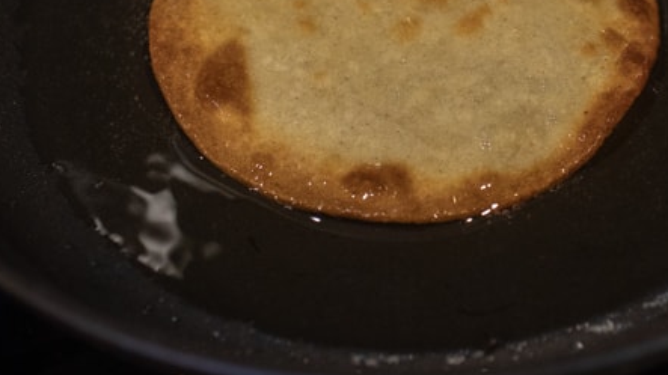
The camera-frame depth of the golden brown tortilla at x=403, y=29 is 60 cm.
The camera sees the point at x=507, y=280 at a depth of 54 cm.
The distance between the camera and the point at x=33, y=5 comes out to 61 cm.
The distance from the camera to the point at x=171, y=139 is 58 cm.
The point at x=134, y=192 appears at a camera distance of 57 cm.
